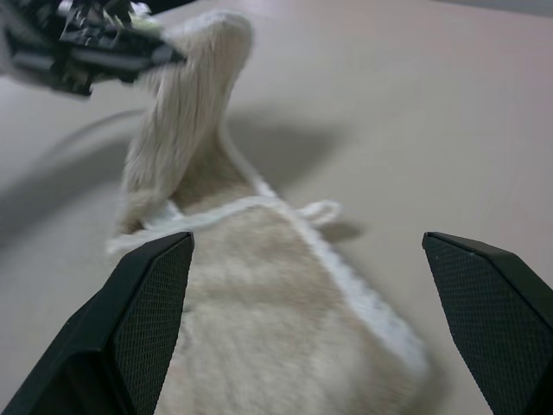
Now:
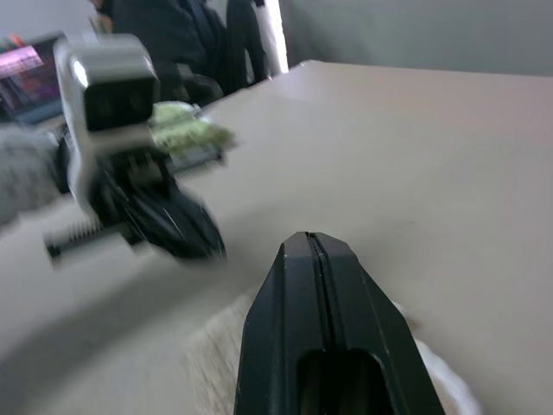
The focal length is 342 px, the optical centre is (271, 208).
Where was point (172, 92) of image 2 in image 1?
out of view
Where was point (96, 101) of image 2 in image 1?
out of view
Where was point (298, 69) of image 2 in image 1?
out of view
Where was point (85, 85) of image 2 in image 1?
out of view
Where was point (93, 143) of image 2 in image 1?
out of view
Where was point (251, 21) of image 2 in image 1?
out of view
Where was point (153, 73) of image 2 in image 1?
out of view
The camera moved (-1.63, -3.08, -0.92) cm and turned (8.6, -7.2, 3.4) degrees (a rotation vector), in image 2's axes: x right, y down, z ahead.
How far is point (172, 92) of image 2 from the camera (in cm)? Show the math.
Same point in image 1: out of view, so can't triangulate
Estimated depth: about 21.5 cm
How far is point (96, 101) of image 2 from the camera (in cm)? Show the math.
Same point in image 1: out of view, so can't triangulate
Estimated depth: about 18.0 cm
